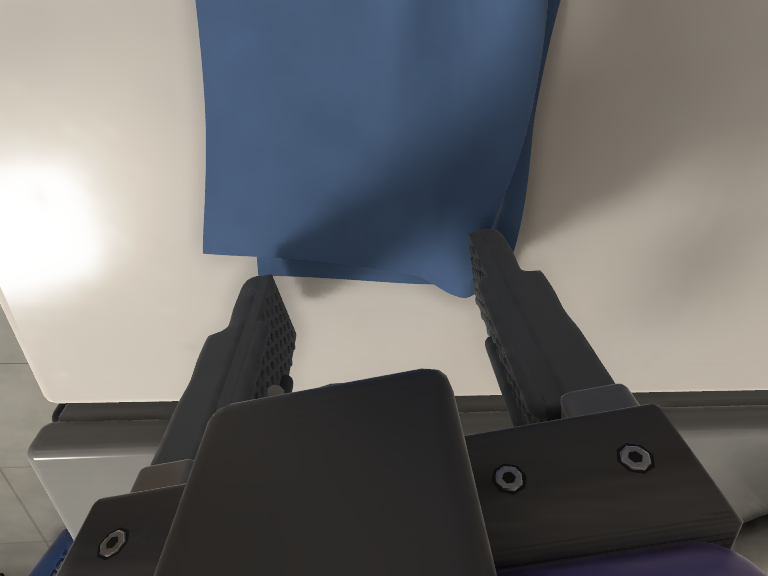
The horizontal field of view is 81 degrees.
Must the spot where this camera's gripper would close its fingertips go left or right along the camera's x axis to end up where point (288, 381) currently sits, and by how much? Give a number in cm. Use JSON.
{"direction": "left", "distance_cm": 2.8}

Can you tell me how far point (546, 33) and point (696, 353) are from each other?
0.173 metres

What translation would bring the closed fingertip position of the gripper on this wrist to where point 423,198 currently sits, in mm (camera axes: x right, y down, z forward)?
(16, -31, -1)

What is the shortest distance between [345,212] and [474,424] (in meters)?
0.150

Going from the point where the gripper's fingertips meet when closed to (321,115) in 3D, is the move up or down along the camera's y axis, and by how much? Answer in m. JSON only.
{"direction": "up", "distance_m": 0.053}

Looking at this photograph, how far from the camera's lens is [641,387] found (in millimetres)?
229

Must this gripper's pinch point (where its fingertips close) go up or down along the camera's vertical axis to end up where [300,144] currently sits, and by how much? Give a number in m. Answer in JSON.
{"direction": "up", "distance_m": 0.045}

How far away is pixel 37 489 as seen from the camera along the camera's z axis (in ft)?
4.989

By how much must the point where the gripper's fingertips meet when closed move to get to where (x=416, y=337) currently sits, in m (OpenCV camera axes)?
(0.017, 0.022, 0.037)

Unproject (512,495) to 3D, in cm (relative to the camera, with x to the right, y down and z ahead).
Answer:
(1.8, 2.9, 6.2)

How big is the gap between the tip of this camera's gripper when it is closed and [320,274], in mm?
26

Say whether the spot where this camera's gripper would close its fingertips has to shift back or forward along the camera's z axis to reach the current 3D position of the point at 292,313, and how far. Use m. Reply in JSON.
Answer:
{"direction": "forward", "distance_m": 0.023}

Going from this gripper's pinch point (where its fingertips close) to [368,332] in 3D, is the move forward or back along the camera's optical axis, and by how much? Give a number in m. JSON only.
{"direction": "forward", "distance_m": 0.033}

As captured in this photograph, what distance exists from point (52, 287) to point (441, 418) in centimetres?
17.2

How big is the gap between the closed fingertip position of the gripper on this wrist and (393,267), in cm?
1.5

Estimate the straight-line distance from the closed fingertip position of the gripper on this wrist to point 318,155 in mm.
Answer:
48

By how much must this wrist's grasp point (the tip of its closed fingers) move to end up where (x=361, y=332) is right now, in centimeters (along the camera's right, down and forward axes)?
(-0.7, 1.9, 3.2)

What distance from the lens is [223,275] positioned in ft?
0.553

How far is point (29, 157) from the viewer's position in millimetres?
139

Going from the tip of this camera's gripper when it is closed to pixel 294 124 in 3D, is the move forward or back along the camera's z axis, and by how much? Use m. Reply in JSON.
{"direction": "back", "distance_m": 0.020}
